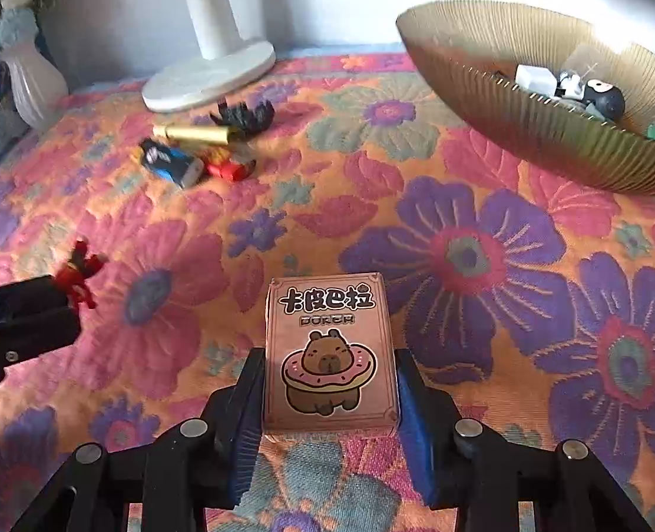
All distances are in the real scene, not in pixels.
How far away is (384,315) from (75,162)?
0.348 meters

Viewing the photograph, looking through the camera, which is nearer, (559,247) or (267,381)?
(267,381)

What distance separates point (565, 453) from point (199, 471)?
83 millimetres

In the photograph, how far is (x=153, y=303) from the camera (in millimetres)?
170

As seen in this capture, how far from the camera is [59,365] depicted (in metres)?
0.151

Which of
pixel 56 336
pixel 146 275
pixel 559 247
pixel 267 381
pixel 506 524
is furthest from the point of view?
pixel 146 275

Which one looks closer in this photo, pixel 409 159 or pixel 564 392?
pixel 564 392

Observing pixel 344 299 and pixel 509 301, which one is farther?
pixel 509 301

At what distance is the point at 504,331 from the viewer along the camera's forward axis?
137 millimetres

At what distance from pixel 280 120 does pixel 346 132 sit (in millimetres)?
59

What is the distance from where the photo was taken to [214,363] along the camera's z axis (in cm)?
14.6

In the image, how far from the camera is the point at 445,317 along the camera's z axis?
146 mm

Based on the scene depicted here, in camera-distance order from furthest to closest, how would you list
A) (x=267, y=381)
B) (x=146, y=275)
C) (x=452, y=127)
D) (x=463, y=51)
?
(x=463, y=51) → (x=452, y=127) → (x=146, y=275) → (x=267, y=381)

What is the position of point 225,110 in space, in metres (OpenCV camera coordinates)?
(-0.077, -0.119, 0.252)

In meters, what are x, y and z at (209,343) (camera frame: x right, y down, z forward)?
(-0.052, 0.034, 0.153)

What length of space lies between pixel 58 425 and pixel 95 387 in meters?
0.031

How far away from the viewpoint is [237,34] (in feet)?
1.158

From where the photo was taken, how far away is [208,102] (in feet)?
1.020

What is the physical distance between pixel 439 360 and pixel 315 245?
0.271ft

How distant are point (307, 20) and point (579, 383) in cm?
46.5

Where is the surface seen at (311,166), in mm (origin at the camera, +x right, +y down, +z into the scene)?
(-10, -63, 223)

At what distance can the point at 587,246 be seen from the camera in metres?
0.156

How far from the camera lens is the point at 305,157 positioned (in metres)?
0.229
